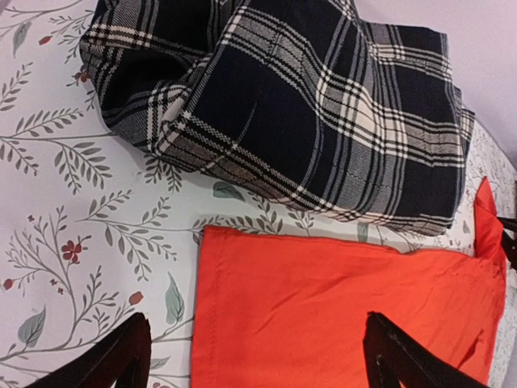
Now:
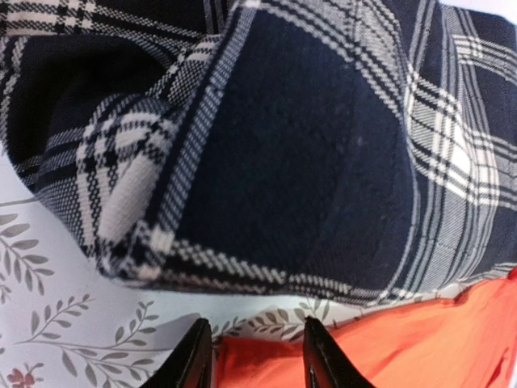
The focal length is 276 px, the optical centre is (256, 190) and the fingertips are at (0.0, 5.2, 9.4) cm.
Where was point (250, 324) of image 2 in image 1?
[226, 222]
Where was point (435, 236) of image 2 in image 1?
[344, 167]
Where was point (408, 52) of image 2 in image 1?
[323, 58]
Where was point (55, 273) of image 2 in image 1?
[113, 176]
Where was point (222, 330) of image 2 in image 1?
[208, 222]
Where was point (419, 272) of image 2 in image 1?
[334, 189]
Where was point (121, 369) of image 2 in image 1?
[142, 242]
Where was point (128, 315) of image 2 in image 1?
[153, 204]
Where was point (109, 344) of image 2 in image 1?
[138, 223]
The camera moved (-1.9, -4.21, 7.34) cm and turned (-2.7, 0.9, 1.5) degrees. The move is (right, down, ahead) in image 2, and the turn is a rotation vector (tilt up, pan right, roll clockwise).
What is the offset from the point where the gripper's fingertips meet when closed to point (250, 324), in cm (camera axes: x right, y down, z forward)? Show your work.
Match in image 1: (226, 222)
Lens distortion: too large to triangulate
Estimated depth: about 10.4 cm
Right of the camera: about -0.2 cm
Down from the camera: about 5.5 cm
Offset = (right, down, depth) - fingertips = (-0.2, 5.5, 10.4) - (0.0, 5.2, 9.4) = (-0.2, 0.3, 1.0) cm
Between the fingers? maybe
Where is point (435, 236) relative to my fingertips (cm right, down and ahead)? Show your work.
Match in image 1: (344, 167)
Lens distortion: too large to triangulate
Estimated depth: about 9.3 cm
Right of the camera: about 7.1 cm
Down from the camera: about 1.8 cm
Offset = (right, down, depth) - fingertips = (7.1, 1.8, 9.3) - (0.0, 5.2, 9.4) = (7.1, -3.4, -0.1) cm
Between the fingers? no
